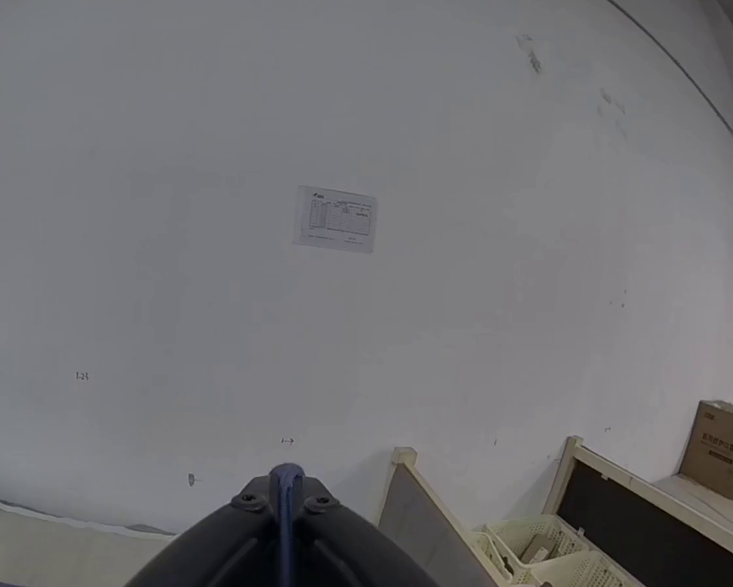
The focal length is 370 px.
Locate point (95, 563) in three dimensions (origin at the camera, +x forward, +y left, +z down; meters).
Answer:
(0.591, 0.650, 0.693)

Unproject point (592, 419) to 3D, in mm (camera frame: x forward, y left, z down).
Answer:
(1445, -1042, 522)

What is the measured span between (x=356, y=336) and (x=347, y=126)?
23.80 inches

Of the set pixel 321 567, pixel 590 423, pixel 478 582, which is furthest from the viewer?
pixel 590 423

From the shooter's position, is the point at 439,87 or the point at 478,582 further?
the point at 439,87

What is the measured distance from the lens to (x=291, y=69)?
3.137ft

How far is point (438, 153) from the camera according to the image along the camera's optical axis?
3.670ft

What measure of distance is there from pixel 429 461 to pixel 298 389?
0.525 metres

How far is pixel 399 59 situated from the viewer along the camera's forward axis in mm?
1067

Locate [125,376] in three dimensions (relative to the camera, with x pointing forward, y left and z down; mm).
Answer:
(833, 641, 220)

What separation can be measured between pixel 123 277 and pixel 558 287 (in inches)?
56.74

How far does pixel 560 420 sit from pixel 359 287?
3.386ft

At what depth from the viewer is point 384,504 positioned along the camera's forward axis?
3.256 ft

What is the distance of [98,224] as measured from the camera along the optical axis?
0.793 metres

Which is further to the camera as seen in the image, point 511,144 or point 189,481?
point 511,144

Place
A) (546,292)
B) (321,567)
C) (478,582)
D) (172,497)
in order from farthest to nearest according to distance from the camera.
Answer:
1. (546,292)
2. (172,497)
3. (478,582)
4. (321,567)

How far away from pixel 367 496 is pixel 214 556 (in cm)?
118.7

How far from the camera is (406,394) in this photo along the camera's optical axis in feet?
3.642

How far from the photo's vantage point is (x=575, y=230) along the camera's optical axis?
1.338 m

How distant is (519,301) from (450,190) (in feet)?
1.450

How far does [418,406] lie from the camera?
1.127 m

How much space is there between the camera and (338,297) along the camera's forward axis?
1.027 metres

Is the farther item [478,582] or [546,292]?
[546,292]
